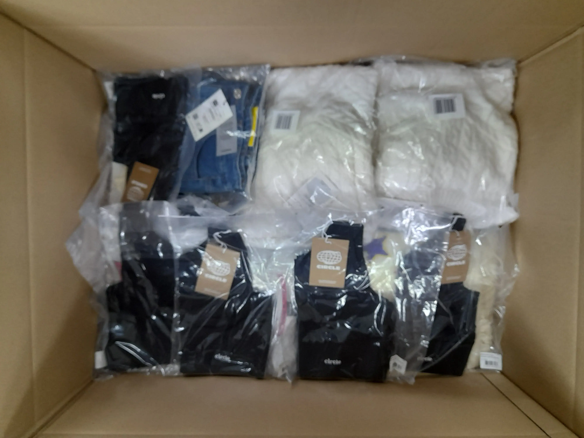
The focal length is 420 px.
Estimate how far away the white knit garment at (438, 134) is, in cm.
78.9
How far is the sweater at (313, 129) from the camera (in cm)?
77.8
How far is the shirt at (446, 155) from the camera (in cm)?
78.5
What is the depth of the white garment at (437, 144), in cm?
78.5
